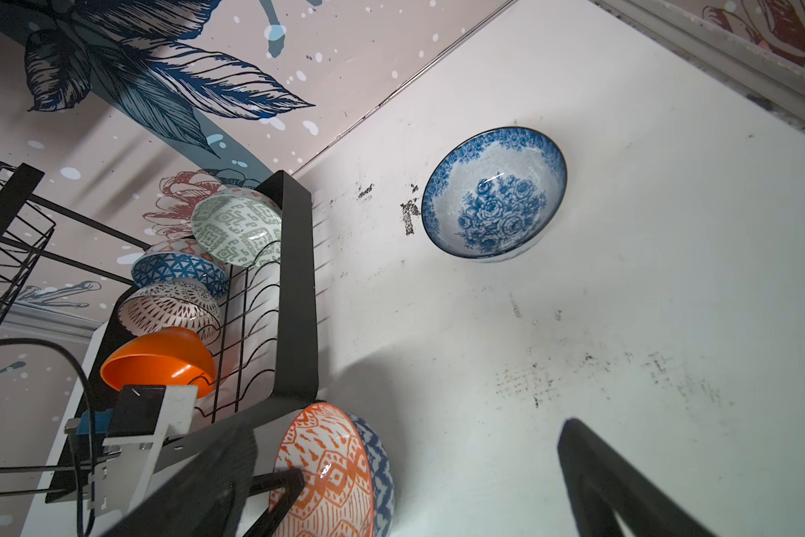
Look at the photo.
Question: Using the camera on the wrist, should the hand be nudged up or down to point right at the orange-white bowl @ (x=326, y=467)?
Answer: Down.

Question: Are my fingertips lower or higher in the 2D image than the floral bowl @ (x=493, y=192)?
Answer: Lower.

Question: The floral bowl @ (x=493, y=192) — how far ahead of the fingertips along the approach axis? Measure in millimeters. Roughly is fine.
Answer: 231 millimeters.

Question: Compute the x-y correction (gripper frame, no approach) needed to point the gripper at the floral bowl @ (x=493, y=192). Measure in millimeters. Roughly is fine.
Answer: 86 millimeters right, 7 millimeters up.

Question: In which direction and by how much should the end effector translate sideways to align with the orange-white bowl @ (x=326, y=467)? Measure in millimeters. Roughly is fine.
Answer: 68 millimeters left.

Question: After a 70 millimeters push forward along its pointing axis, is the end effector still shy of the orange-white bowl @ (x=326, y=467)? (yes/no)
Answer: Yes.

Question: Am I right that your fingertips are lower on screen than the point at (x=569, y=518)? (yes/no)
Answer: No.

